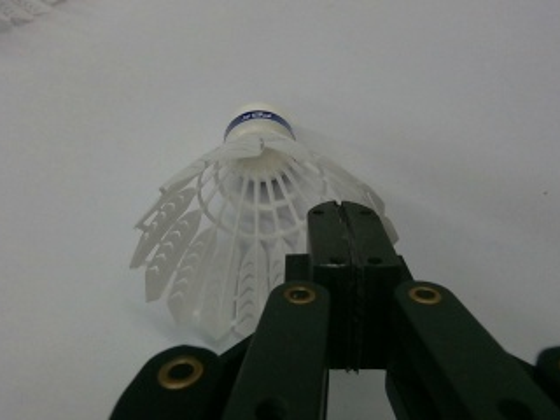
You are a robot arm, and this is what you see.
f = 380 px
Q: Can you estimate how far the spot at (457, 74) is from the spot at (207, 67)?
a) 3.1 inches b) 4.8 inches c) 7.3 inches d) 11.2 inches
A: b) 4.8 inches
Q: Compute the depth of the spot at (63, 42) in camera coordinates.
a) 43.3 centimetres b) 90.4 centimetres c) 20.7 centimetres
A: c) 20.7 centimetres
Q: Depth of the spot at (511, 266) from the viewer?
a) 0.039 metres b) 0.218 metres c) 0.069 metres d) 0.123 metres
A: d) 0.123 metres
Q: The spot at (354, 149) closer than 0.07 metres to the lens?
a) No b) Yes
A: a) No
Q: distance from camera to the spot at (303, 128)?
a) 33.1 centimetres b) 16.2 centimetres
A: b) 16.2 centimetres
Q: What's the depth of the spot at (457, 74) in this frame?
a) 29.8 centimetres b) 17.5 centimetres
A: b) 17.5 centimetres
